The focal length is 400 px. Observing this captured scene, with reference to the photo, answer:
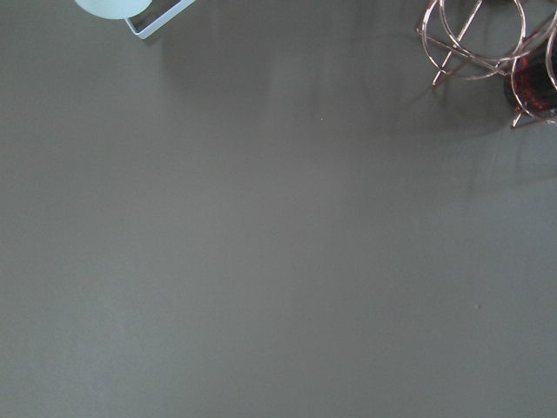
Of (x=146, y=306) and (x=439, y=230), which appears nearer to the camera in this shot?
(x=439, y=230)

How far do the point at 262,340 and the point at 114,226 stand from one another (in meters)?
0.212

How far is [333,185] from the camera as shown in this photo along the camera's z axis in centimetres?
44.0

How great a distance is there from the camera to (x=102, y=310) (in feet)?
1.538

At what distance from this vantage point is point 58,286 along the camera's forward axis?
47.1cm

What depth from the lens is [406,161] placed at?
0.432 m

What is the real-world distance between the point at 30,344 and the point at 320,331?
34.3cm

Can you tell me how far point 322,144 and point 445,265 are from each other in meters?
0.186

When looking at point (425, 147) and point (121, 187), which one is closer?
point (425, 147)

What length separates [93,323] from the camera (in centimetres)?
47.0

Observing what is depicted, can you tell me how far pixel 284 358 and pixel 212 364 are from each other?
0.082m

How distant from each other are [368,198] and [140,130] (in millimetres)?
263

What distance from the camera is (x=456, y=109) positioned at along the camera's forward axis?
0.425 metres

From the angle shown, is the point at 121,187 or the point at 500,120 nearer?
the point at 500,120

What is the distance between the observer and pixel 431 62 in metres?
0.424

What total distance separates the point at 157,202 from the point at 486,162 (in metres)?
0.359

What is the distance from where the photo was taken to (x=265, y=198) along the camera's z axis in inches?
17.58

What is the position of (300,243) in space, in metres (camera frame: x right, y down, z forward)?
(0.024, 0.035, 0.447)

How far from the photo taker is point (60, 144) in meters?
0.461

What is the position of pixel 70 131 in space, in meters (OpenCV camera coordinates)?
(-0.236, -0.091, 0.459)

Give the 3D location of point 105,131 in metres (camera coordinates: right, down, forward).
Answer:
(-0.195, -0.090, 0.456)
